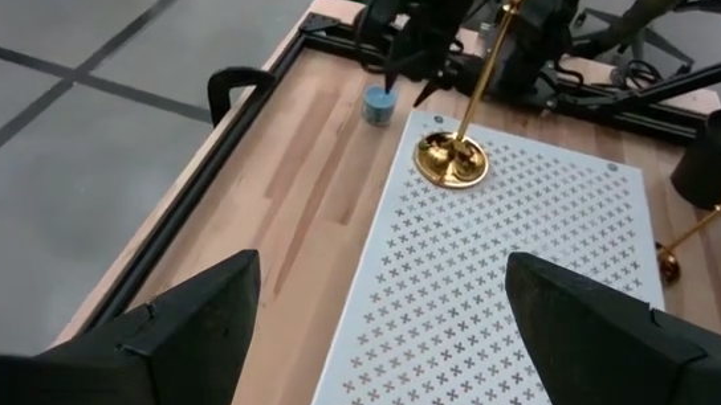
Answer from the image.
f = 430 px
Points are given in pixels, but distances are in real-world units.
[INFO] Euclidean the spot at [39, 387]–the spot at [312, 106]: 0.641 m
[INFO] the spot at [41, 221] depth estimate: 1.431 m
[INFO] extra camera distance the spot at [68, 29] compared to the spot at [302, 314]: 1.689 m
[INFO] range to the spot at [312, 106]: 0.657 m
